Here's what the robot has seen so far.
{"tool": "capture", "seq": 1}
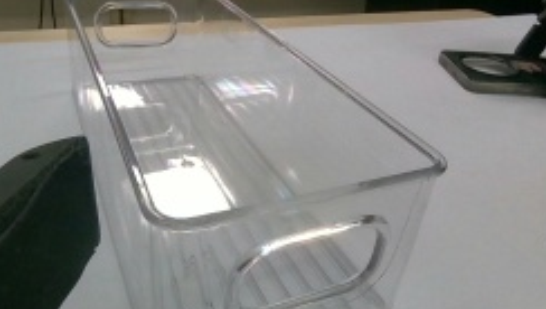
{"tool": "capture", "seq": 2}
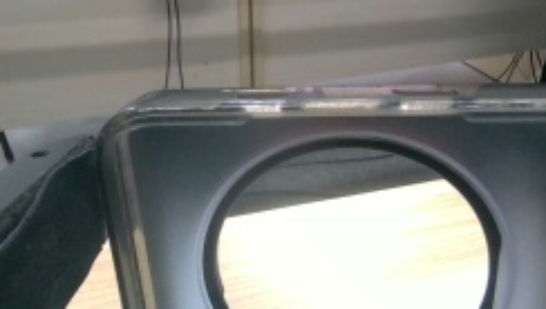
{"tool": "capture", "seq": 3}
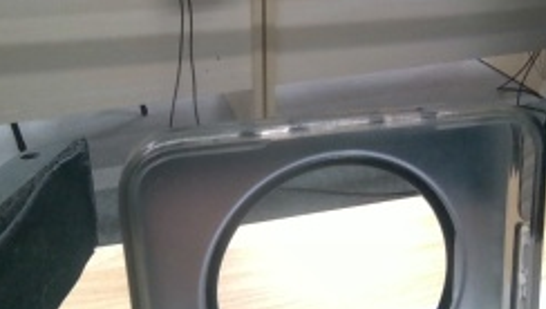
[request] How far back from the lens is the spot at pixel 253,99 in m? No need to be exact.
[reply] 1.46
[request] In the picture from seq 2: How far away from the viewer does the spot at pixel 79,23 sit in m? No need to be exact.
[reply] 1.18
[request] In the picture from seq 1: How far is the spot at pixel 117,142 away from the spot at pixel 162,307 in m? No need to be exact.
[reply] 0.05
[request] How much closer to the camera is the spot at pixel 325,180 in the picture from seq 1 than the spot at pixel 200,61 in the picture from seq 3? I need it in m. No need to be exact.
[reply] 1.09
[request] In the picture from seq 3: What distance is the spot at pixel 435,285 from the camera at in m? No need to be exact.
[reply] 0.26
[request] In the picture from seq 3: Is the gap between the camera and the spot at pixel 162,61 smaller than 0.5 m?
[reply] nope
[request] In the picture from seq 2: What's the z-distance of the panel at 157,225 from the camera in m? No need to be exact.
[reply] 0.08
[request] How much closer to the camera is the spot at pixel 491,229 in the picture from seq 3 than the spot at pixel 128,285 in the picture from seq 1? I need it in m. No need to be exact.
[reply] 0.10
